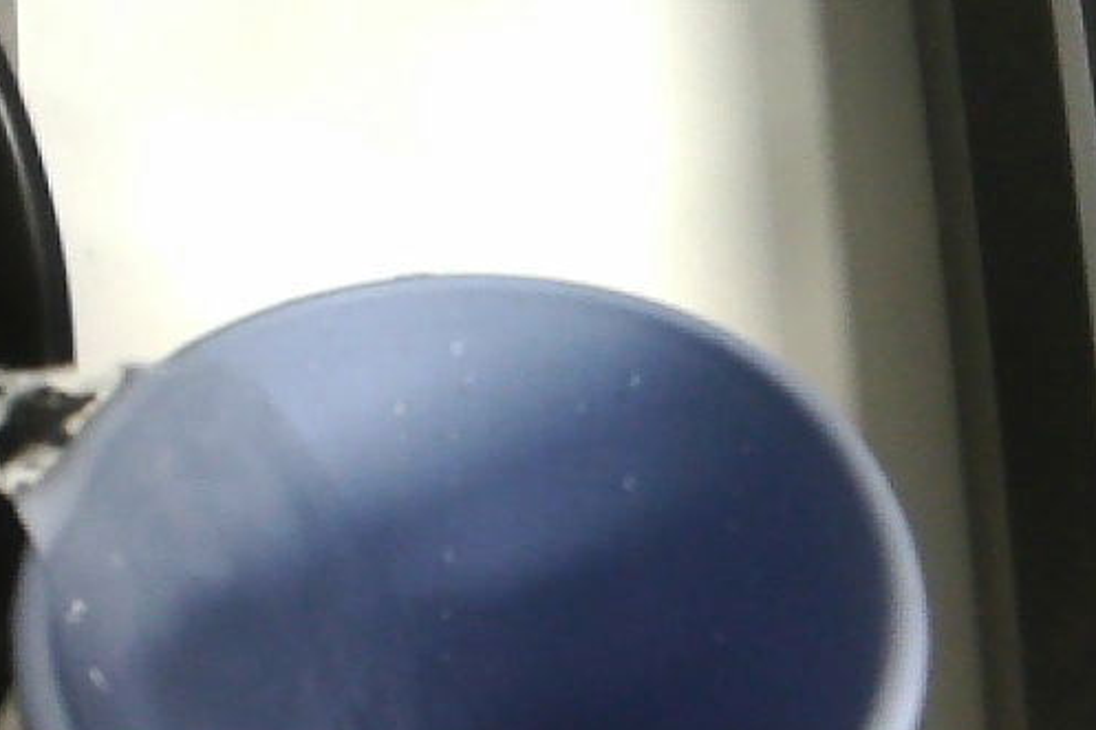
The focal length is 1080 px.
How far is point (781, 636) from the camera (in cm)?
10.8
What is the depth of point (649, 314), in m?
0.116
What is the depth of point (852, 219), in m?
0.316
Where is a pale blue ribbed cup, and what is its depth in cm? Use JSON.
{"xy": [475, 625], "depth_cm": 14.4}
